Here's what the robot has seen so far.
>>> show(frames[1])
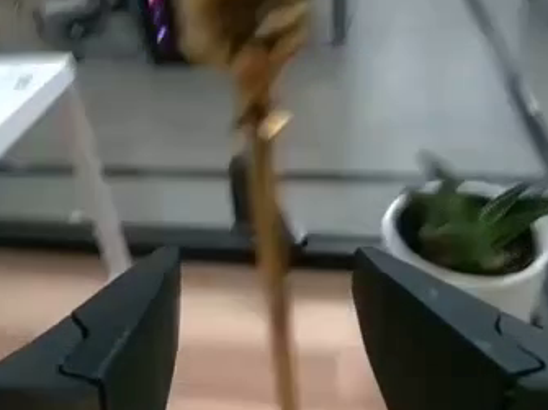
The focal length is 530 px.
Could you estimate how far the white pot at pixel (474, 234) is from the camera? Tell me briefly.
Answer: 0.26 m, roughly.
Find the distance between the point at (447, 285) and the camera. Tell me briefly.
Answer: 0.09 m, roughly.
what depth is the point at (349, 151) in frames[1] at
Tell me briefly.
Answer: About 2.11 m.
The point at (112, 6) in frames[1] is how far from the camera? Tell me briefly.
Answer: Depth: 3.53 m.
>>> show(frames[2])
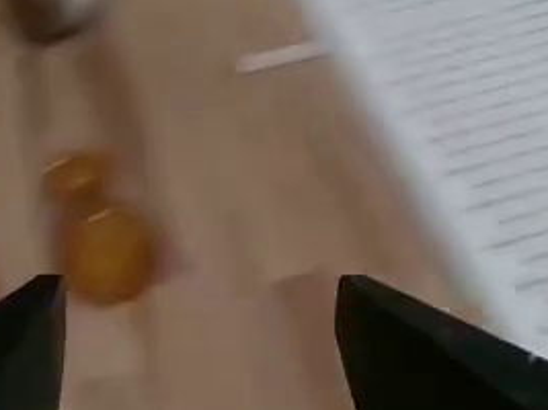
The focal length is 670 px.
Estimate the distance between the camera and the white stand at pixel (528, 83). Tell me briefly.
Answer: Somewhere near 0.29 m.
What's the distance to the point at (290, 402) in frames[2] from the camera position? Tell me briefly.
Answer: About 0.37 m from the camera.
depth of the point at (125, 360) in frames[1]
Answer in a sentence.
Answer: It's about 0.06 m away.
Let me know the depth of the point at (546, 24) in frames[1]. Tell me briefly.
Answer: Estimated at 3.03 m.
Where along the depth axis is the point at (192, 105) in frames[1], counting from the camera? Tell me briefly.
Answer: About 2.52 m from the camera.
